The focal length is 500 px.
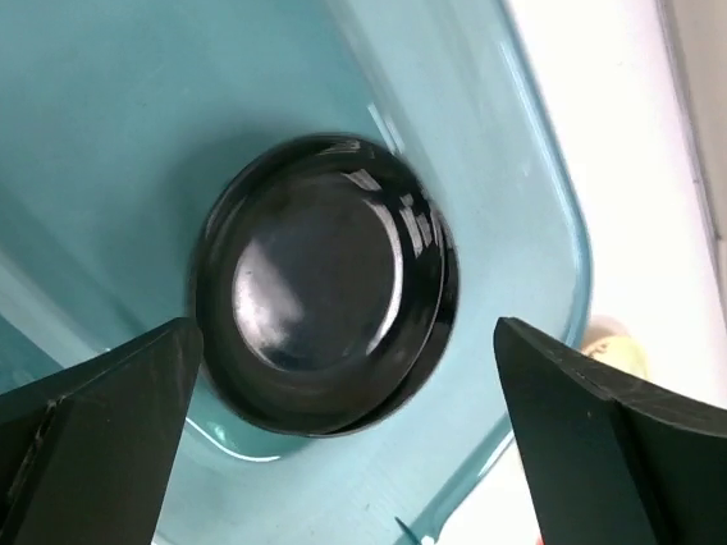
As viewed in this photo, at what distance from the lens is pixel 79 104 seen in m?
0.214

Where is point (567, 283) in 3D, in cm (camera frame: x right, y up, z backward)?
(16.4, -0.9, -40.1)

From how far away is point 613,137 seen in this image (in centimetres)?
40.3

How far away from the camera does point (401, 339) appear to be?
297 mm

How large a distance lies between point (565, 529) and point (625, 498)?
2.8 centimetres

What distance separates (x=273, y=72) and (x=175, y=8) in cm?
5.2

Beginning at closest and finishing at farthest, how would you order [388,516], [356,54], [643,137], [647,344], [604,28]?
[356,54] → [388,516] → [604,28] → [643,137] → [647,344]

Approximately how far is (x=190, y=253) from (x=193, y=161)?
4.5 centimetres

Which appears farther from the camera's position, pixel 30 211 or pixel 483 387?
pixel 483 387

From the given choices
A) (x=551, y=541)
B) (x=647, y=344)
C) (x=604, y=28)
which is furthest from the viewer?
(x=647, y=344)

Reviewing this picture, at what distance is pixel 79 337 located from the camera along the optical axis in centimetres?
22.8

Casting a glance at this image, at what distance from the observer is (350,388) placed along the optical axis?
0.943ft

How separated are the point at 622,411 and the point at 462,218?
26.3 centimetres

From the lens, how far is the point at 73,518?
3.34 inches

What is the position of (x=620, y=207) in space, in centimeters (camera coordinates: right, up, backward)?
(21.8, 5.5, -42.2)

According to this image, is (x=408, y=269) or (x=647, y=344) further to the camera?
(x=647, y=344)

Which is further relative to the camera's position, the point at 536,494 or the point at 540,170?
the point at 540,170

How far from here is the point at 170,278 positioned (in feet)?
0.802

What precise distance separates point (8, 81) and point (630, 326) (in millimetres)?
483

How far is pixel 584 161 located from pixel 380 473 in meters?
0.279

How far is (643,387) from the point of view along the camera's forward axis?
0.299 feet

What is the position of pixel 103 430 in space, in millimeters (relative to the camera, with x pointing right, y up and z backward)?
(-49, -30, -94)

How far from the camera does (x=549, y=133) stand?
0.364m
